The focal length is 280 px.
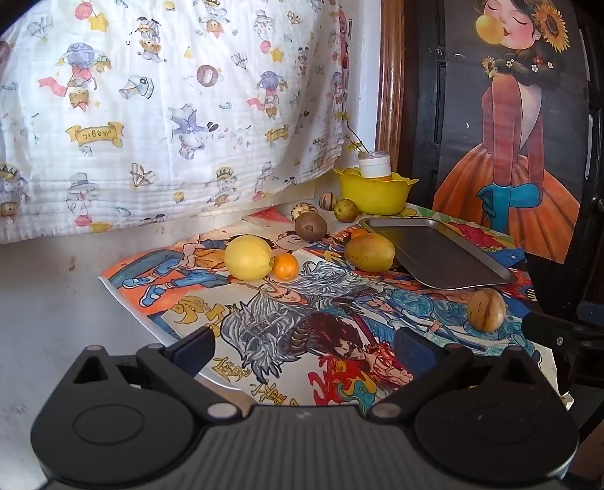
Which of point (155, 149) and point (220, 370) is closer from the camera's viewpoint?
point (220, 370)

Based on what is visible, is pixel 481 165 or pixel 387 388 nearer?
pixel 387 388

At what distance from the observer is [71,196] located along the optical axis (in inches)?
9.11

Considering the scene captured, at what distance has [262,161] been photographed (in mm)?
451

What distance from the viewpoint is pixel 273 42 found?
0.367 m

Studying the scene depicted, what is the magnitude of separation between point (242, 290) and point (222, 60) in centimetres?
32.2

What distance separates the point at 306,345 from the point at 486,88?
1043 mm

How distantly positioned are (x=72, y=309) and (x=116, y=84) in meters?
0.283

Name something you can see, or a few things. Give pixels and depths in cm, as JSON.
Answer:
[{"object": "colourful cartoon mat", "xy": [287, 313], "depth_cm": 27.7}, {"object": "white-capped bottle", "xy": [374, 163], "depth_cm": 63.2}, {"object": "yellow flower-shaped bowl", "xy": [374, 191], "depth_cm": 62.6}, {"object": "patterned cloth", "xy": [150, 113], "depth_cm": 26.9}, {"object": "yellow-green pear", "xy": [345, 211], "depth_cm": 58.4}, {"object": "brown kiwi", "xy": [311, 226], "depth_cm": 45.7}]

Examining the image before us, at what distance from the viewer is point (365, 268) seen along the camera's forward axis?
37.5 cm

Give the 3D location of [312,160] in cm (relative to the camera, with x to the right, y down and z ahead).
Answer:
(1.9, -22.9, 60.5)

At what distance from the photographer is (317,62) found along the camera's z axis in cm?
53.2

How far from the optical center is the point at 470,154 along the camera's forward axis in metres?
0.815

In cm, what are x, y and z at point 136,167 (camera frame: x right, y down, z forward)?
(-20.3, -11.4, 28.2)

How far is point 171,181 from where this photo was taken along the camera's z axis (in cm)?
31.8

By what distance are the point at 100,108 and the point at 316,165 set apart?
0.488m

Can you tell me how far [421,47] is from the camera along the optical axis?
748mm

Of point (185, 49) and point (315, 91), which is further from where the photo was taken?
point (315, 91)
